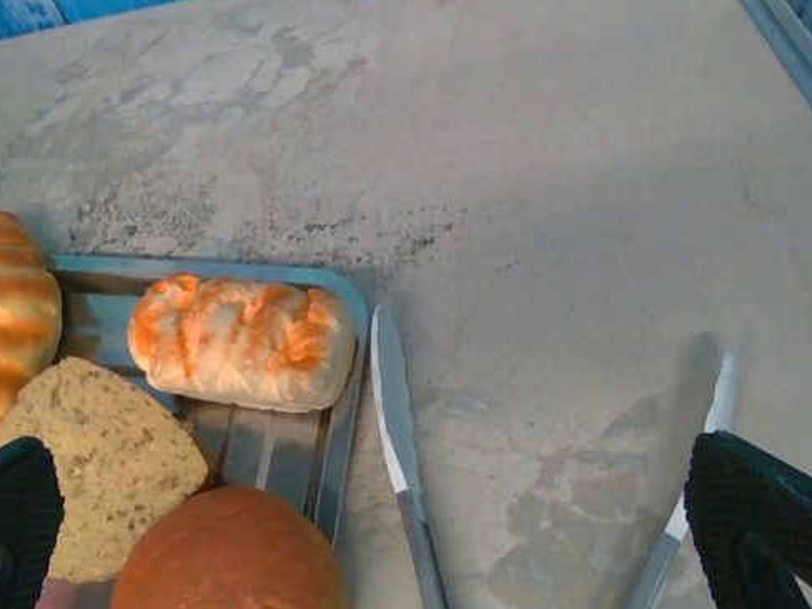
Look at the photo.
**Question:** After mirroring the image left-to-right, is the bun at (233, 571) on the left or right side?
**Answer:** right

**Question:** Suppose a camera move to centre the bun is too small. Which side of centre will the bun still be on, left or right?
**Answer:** left

